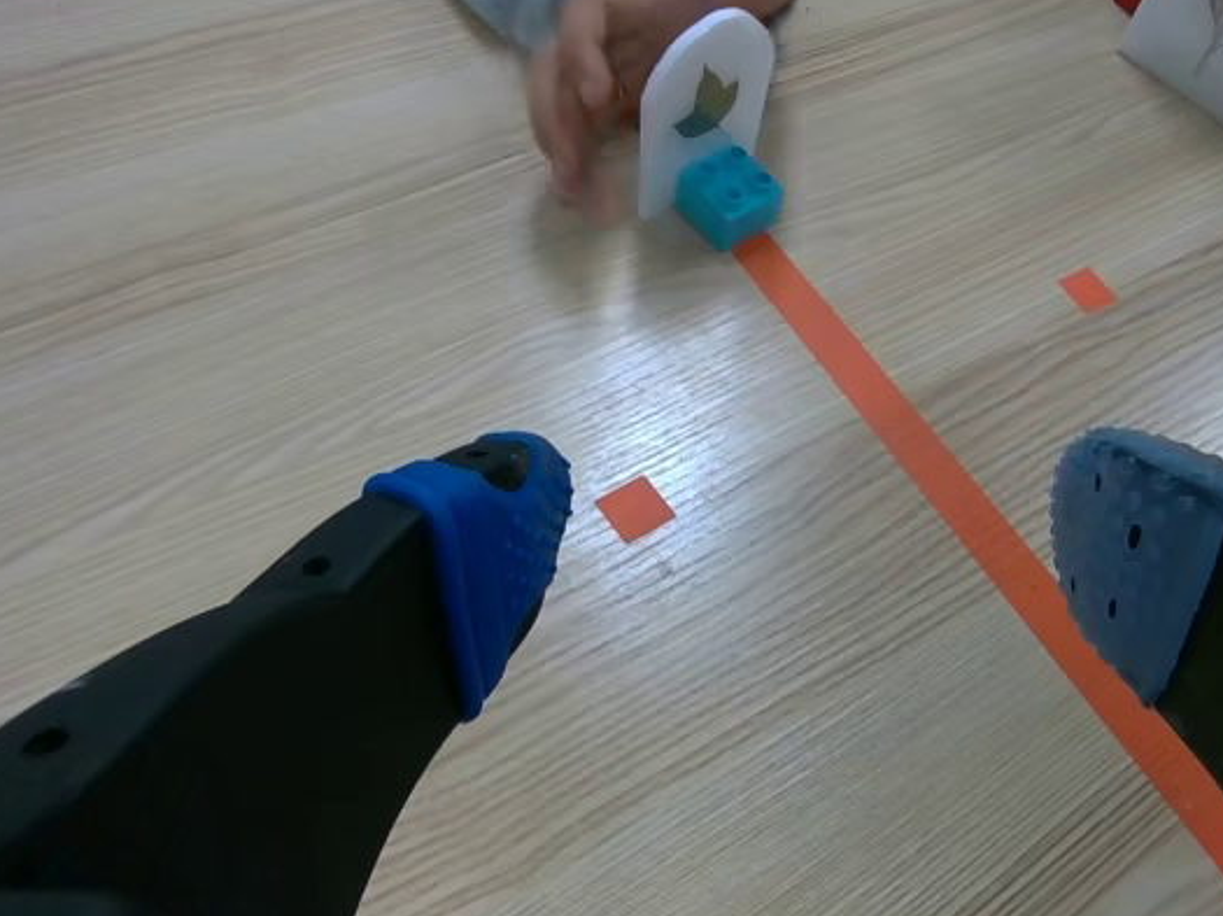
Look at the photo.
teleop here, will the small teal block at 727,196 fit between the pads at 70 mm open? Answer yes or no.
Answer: yes
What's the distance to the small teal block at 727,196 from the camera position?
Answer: Looks like 14.3 in.
